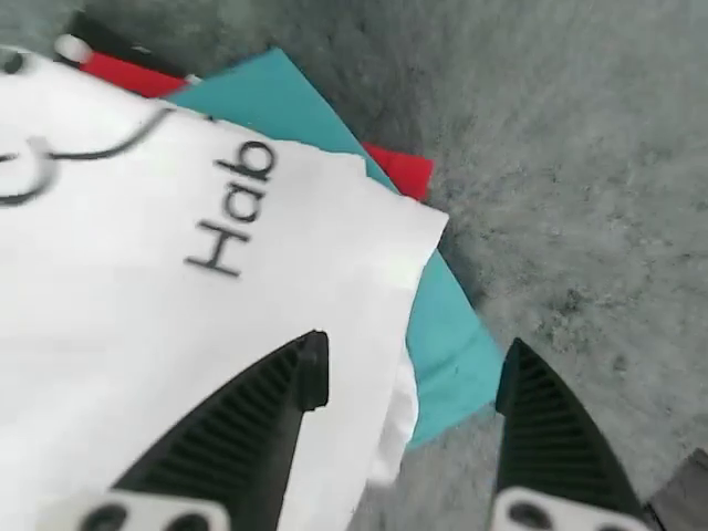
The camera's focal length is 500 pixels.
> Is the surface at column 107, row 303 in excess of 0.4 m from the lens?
no
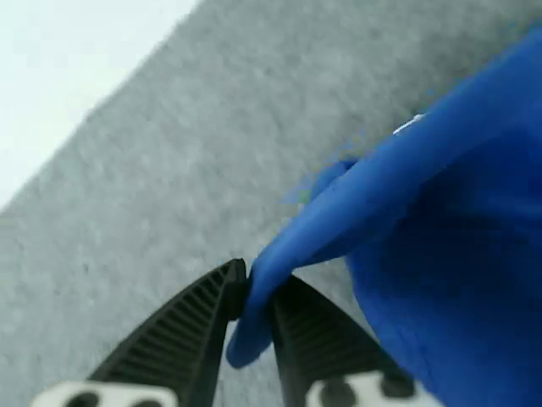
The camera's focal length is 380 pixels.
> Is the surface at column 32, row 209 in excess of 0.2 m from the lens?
yes
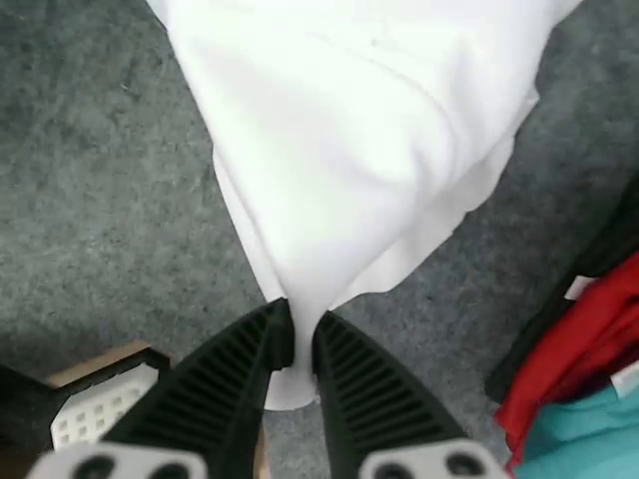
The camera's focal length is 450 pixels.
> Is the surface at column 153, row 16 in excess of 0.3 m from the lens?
no
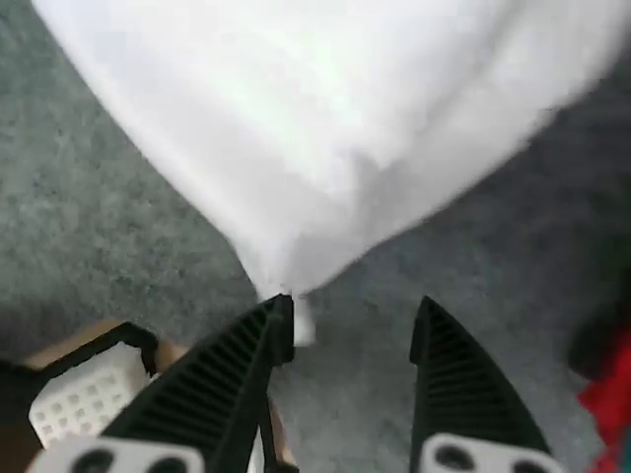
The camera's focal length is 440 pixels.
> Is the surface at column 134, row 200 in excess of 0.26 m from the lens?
no
